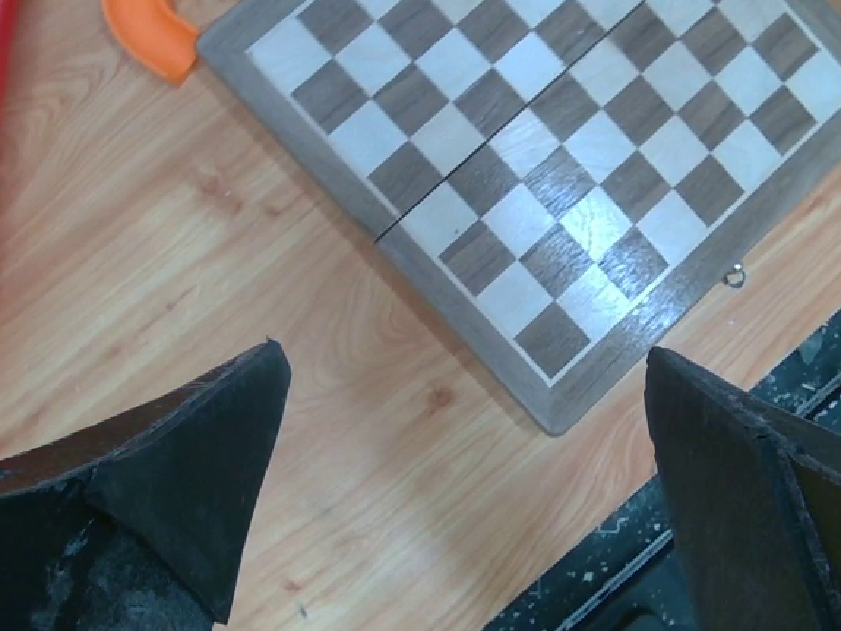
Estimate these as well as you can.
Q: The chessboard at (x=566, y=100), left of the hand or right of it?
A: right
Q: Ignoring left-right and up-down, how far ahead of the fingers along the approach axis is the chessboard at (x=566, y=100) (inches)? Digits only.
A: 8.6
